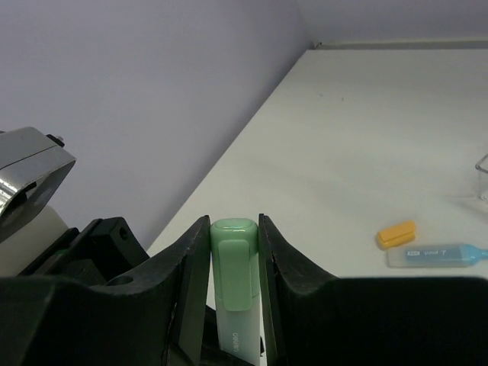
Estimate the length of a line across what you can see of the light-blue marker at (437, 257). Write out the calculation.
Actual size ~ 2.4 cm
Opposite edges: (437, 245), (437, 267)
Apparent size = 267 - 245 = 22 px
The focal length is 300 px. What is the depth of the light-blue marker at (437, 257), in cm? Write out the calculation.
Depth = focal length * actual size / apparent size = 300 * 2.4 / 22 = 32.7 cm
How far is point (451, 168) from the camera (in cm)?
38.7
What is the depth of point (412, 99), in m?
0.48
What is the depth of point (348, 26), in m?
0.64
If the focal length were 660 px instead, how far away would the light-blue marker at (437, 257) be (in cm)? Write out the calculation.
Depth = focal length * actual size / apparent size = 660 * 2.4 / 22 = 72.0 cm
